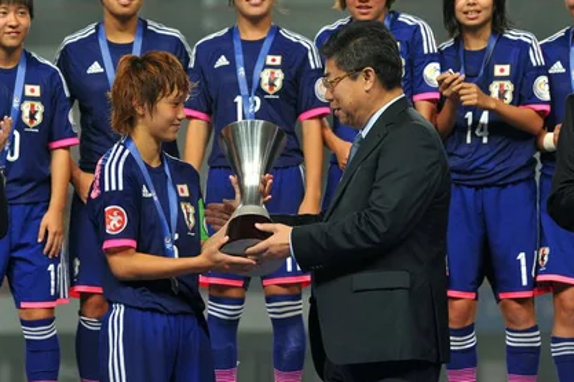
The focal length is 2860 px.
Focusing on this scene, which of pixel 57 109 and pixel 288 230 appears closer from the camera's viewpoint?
pixel 288 230

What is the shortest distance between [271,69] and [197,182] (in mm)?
2711

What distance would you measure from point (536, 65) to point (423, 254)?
3.87 m

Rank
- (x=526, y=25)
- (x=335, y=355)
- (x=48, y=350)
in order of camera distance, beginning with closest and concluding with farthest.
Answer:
1. (x=335, y=355)
2. (x=48, y=350)
3. (x=526, y=25)

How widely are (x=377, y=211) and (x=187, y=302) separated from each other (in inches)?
41.2

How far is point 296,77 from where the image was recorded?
11.5 m

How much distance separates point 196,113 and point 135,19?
0.47m

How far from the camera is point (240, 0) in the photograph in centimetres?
1151

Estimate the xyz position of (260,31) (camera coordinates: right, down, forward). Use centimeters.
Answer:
(-11, -64, 1156)

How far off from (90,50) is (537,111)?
71.5 inches

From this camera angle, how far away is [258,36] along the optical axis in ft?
37.9

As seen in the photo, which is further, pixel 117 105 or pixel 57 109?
pixel 57 109

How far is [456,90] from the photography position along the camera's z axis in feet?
35.3

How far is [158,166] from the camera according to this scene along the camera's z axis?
8496mm

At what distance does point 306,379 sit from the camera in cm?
2100

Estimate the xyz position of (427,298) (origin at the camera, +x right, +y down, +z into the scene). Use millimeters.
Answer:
(375, 287, 7661)

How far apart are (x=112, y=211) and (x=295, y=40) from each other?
134 inches

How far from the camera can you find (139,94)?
8.37 meters

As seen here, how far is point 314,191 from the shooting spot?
11.1 m

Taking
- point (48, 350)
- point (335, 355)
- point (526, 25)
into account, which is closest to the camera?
point (335, 355)

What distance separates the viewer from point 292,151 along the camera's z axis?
1144 centimetres

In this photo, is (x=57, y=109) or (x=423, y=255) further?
(x=57, y=109)

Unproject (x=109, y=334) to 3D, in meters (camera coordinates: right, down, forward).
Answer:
(-0.51, 0.41, 8.30)
